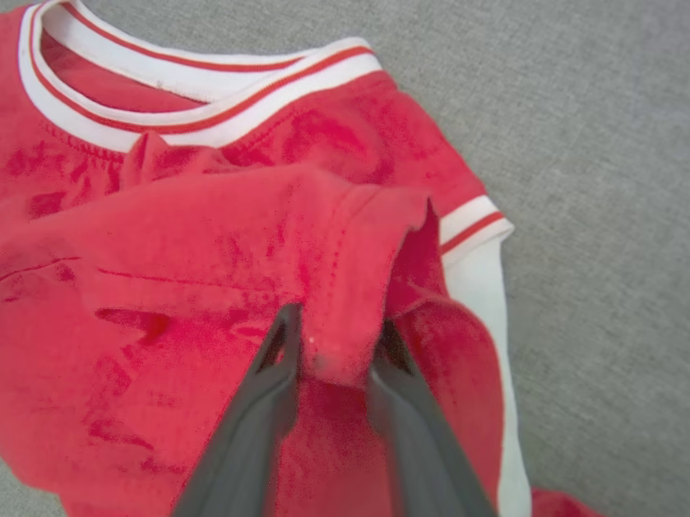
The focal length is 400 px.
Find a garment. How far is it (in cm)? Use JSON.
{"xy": [25, 276], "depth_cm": 15.5}
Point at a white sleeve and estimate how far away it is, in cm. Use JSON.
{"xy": [475, 270], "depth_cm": 13.3}
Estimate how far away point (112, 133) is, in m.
0.159
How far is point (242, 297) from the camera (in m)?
0.127
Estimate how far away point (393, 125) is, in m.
0.143
